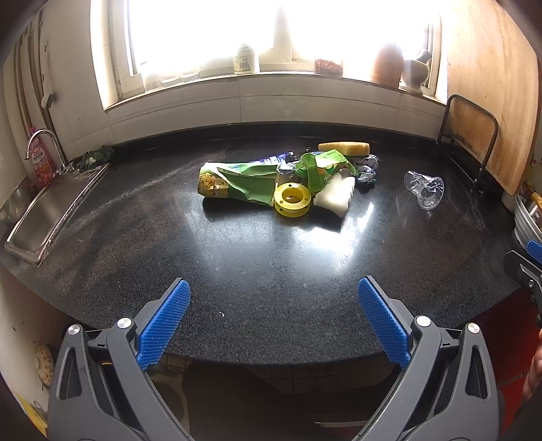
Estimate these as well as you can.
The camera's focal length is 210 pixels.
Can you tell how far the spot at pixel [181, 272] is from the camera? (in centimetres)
24.0
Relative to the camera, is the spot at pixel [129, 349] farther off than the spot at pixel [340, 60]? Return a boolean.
false
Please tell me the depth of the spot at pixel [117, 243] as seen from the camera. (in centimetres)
27.2
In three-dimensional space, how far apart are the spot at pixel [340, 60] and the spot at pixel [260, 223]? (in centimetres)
45.5
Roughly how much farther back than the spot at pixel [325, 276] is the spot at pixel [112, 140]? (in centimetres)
26.7
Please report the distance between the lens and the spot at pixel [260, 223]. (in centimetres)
29.9
